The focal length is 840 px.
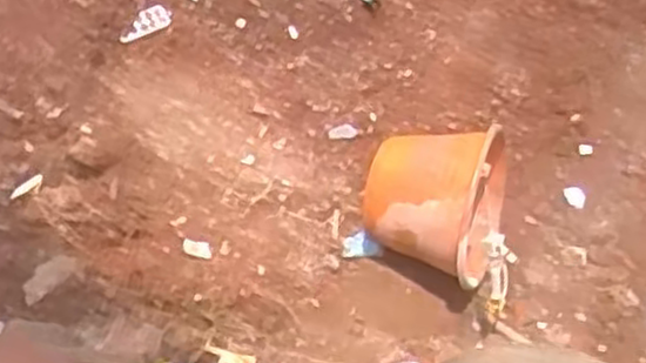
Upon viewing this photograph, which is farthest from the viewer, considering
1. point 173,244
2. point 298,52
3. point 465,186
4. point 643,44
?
point 643,44

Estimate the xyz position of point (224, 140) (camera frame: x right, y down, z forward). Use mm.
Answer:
(-174, -74, 1581)

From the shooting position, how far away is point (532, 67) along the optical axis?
1.740 m

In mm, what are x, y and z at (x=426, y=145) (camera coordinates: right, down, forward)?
(173, -61, 1394)

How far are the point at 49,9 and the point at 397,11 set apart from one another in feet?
2.096

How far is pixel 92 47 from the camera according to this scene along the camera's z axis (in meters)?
1.563

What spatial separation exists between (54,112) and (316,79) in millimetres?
466

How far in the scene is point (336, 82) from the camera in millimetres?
1663

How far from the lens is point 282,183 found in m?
1.530

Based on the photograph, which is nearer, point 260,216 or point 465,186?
point 465,186

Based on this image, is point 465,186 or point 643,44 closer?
point 465,186

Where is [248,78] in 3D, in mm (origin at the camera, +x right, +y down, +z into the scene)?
(-135, -192, 1617)

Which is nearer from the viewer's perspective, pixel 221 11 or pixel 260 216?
pixel 260 216

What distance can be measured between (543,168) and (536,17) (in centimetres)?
38.6

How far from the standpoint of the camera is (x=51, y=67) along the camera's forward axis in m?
1.523

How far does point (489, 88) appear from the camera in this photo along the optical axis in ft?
5.439

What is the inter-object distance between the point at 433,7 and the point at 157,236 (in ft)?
2.378

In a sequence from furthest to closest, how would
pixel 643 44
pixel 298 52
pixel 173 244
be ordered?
pixel 643 44 → pixel 298 52 → pixel 173 244

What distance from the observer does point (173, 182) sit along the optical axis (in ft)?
4.984

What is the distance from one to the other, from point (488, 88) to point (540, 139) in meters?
0.146

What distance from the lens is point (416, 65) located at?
1.676 meters

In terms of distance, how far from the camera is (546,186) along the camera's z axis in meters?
1.602

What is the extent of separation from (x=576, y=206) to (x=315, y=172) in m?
0.506
